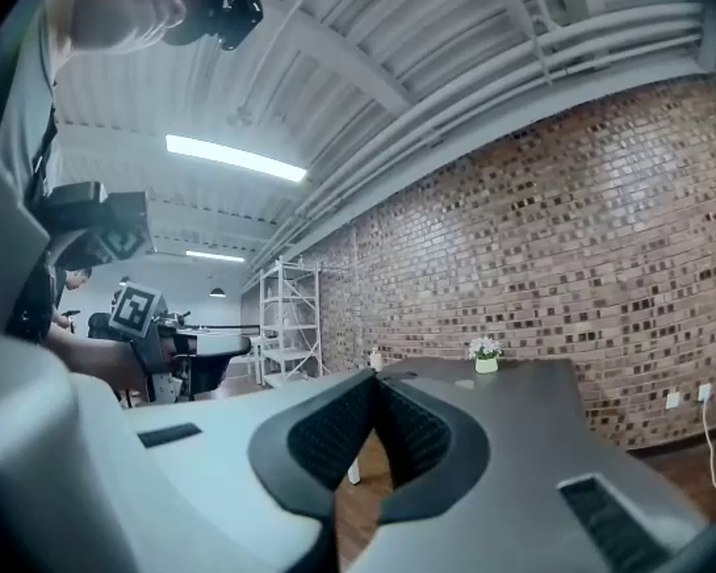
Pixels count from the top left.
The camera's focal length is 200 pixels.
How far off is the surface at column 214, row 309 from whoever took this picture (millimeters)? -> 4638 millimeters
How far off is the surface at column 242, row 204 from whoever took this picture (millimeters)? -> 2923 millimeters
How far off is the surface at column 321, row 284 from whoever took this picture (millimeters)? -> 2956 millimeters
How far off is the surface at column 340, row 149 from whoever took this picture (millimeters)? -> 1947 millimeters
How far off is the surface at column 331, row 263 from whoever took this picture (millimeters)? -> 2765 millimeters
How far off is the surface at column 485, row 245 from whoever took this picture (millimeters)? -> 1227 millimeters
